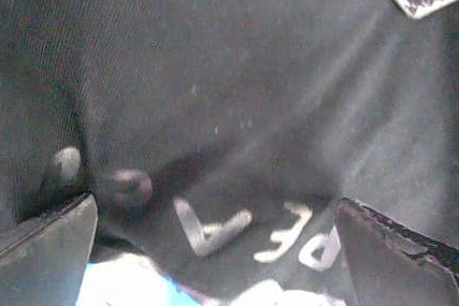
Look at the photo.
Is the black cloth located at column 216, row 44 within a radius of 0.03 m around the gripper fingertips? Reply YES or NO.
NO
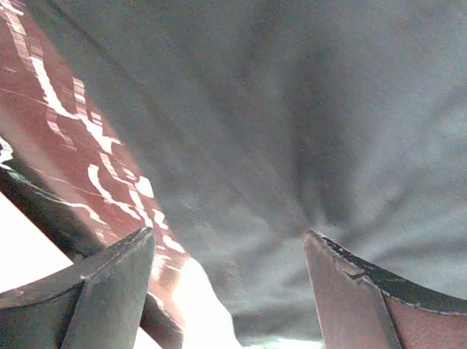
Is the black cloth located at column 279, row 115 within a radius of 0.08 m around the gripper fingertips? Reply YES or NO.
YES
